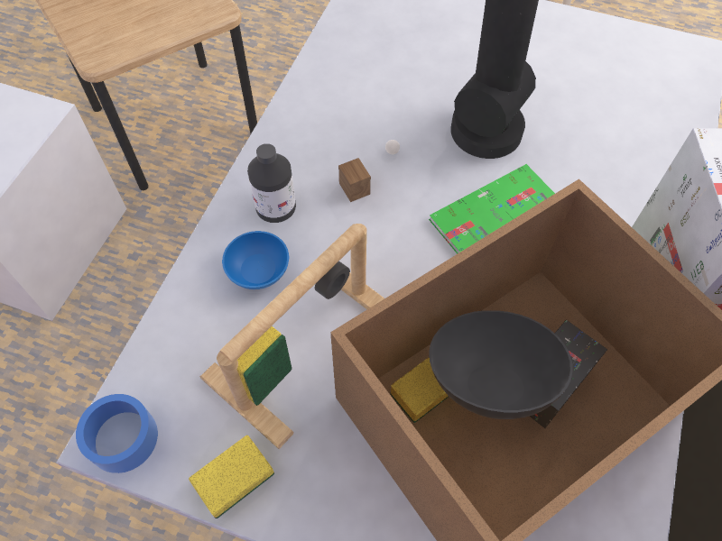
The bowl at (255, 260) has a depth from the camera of 43 inches.
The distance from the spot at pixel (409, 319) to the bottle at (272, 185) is 13 inches.
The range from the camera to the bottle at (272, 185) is 41 inches.
